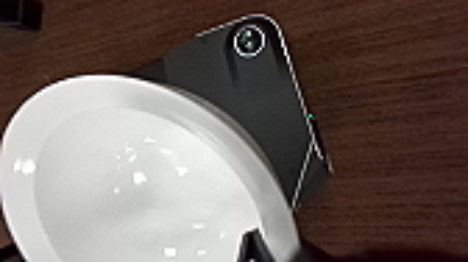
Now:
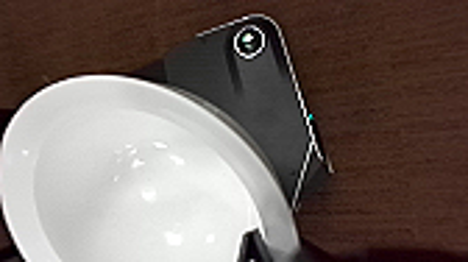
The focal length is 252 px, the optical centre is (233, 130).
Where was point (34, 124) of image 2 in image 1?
moved
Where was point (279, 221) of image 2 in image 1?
moved
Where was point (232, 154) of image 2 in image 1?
moved
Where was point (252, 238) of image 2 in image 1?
on the gripper
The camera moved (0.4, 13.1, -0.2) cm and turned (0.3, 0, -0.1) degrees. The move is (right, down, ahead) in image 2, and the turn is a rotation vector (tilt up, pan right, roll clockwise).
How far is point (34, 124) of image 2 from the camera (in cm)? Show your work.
Match in image 1: it moved, so can't triangulate
Estimated depth ≈ 14.9 cm
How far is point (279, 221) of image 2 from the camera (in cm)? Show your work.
Match in image 1: it moved, so can't triangulate
Estimated depth ≈ 14.1 cm
